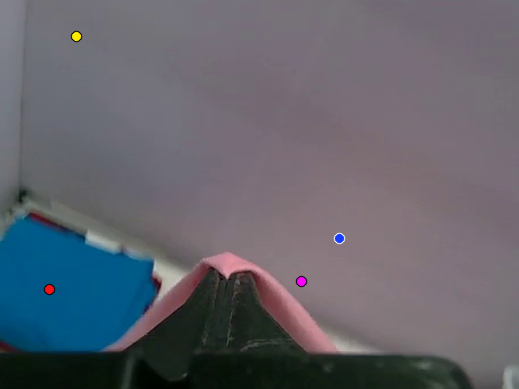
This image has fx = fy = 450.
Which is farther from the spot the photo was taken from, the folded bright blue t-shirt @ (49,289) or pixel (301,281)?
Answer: pixel (301,281)
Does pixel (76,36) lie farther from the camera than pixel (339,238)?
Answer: no
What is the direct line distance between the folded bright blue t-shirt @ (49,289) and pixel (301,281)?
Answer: 411mm
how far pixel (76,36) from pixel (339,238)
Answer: 486mm
